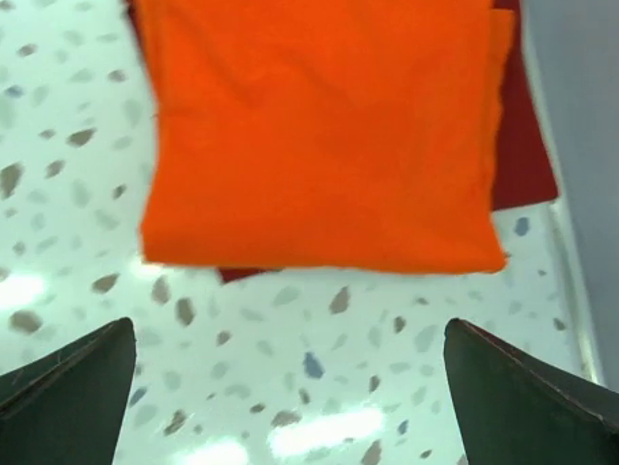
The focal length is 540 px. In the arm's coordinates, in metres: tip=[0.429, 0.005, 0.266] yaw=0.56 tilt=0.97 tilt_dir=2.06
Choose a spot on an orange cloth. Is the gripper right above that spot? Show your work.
Orange cloth: pixel (329, 84)
Going straight down, the gripper lands at: (258, 325)
Gap right in the image ≈ 0.039 m
Gap up in the image ≈ 0.147 m
Image right, in the arm's axes = (cos(yaw), sin(yaw)) = (cos(0.56), sin(0.56)) = (0.847, 0.531)
Image up, in the arm's axes = (-sin(yaw), cos(yaw)) = (-0.531, 0.847)
Move = gap right × image right + gap up × image up = 0.039 × (0.847, 0.531) + 0.147 × (-0.531, 0.847) = (-0.045, 0.145) m
Goal = tip + move = (0.429, 0.005) + (-0.045, 0.145) = (0.384, 0.150) m
Distance to move = √((-0.045)² + 0.145²) = 0.152 m
Lined up (within 0.02 m)? 0.152 ≥ 0.02, so no
